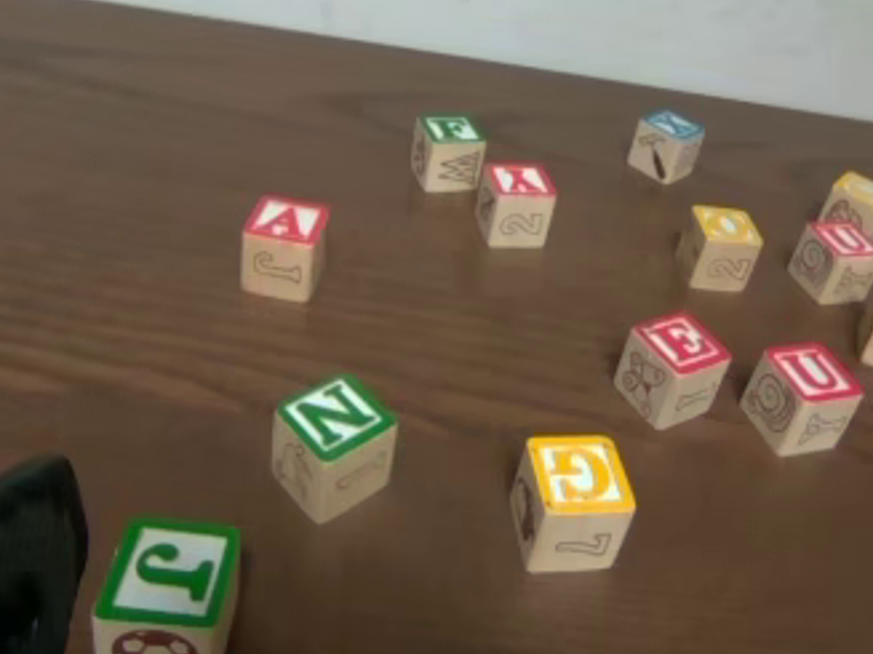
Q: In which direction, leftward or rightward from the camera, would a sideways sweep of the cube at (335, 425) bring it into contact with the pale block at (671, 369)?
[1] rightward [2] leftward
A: [1]
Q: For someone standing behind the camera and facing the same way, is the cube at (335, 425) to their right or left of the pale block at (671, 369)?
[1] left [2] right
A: [1]
